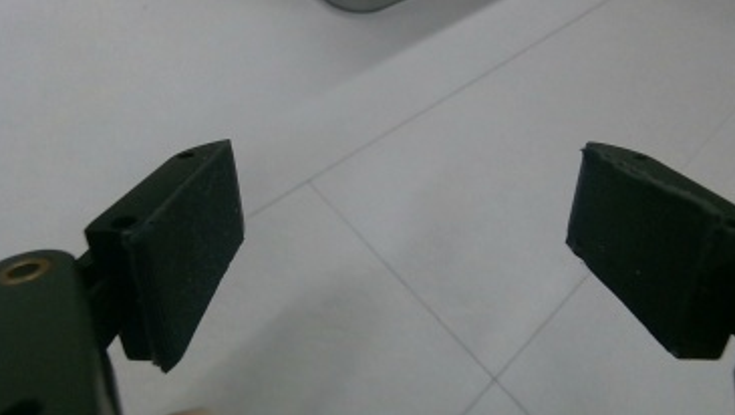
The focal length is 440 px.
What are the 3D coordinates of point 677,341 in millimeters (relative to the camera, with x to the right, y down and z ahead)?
(53, 23, 72)

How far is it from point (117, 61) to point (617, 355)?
0.22 metres

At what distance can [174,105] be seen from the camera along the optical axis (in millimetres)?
178

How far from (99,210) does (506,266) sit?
0.14 meters

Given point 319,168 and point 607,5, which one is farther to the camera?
point 607,5

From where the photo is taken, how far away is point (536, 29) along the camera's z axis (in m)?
0.23

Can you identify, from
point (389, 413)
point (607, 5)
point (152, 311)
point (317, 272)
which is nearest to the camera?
point (152, 311)

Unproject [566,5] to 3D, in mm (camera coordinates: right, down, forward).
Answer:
(116, -118, 251)

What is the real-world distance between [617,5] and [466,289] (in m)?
0.22

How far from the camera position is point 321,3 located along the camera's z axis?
227 mm

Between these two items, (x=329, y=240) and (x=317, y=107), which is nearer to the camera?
(x=329, y=240)

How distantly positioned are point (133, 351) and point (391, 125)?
134 millimetres

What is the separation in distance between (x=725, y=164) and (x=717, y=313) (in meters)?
0.17

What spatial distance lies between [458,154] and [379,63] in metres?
0.06

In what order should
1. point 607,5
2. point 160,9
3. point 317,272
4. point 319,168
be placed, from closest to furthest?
point 317,272, point 319,168, point 160,9, point 607,5

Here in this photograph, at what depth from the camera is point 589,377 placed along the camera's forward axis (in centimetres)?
13.4

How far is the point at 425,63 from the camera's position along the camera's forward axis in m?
0.21

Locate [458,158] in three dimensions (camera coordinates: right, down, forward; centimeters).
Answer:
(3.7, -2.0, 17.9)

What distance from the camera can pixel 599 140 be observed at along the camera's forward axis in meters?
0.19

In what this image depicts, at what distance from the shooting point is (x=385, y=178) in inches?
6.65

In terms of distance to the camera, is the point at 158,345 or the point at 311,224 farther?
the point at 311,224

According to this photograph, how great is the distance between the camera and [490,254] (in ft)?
0.51

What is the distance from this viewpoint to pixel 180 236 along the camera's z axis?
79mm
